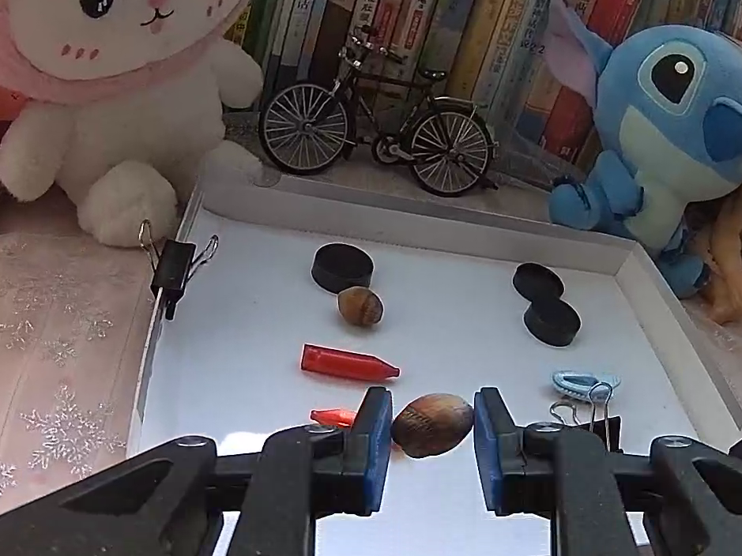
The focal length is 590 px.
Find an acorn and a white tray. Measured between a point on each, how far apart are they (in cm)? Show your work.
Acorn: at (432, 426), depth ≈ 14.7 cm
White tray: at (222, 373), depth ≈ 24.9 cm
Gap across the image ≈ 9.5 cm
Depth gap = 24.9 - 14.7 = 10.2 cm
Total distance = √(gap across the image² + depth gap²) = √(9.5² + 10.2²) = 13.9 cm
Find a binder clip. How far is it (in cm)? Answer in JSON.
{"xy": [173, 265], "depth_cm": 24.8}
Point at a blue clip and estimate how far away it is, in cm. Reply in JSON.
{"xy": [581, 387], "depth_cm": 30.5}
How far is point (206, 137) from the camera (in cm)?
32.9
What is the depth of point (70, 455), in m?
0.193
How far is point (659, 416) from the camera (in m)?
0.320
